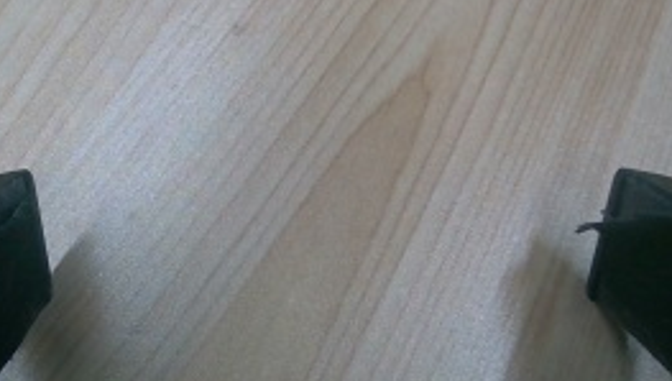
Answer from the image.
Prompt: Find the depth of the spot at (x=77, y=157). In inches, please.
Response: About 4.0in.

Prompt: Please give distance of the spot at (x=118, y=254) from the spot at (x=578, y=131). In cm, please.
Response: About 9.2cm.

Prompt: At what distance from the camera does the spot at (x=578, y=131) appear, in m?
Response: About 0.116m.

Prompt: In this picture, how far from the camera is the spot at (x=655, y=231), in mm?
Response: About 78mm.

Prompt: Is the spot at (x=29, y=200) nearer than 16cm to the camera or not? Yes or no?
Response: Yes.

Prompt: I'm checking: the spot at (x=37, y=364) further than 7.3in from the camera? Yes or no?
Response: No.

